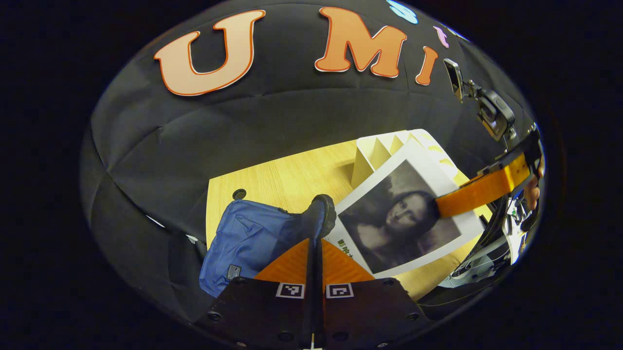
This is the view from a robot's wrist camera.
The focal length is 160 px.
Prompt: Who is nearer to the camera, the point at (359, 272) or the wooden table at (291, 180)?
Response: The point at (359, 272).

Prompt: Is there a blue schoolbag in this image? (yes/no)
Response: Yes.

Prompt: the point at (256, 178) further than 38 centimeters from cam
(yes/no)
Response: Yes.

